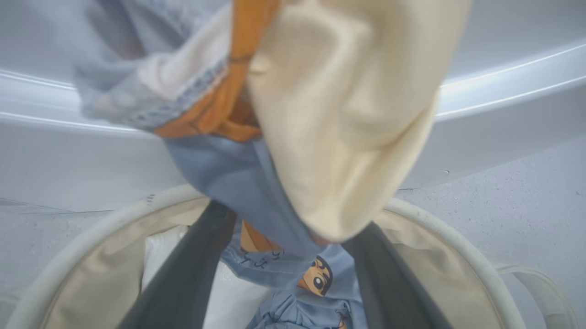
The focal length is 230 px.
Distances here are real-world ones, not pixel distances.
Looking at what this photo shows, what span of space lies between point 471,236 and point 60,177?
23.56 inches

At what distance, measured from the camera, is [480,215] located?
0.430 meters

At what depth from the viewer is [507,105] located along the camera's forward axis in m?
0.125

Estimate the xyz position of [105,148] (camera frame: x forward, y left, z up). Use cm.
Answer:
(14.4, 12.2, 0.7)

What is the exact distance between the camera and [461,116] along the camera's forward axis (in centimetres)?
13.5

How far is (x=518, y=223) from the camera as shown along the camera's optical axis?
1.436 ft

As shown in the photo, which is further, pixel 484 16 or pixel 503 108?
pixel 503 108

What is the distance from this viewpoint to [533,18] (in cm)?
8.9

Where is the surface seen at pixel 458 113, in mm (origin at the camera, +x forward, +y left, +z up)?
(133, -101, 28)

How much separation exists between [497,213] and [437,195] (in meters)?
0.139

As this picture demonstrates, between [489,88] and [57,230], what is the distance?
0.520m

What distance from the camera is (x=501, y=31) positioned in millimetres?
96

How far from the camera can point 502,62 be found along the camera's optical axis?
11.3 cm

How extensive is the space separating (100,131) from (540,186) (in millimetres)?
769

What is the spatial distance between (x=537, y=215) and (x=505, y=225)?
9.8 cm

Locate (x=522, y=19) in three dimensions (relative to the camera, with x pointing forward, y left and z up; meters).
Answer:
(0.090, -0.099, 0.060)

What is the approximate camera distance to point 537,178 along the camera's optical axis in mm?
488

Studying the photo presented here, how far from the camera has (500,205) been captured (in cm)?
44.6

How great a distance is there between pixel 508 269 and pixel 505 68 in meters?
0.480
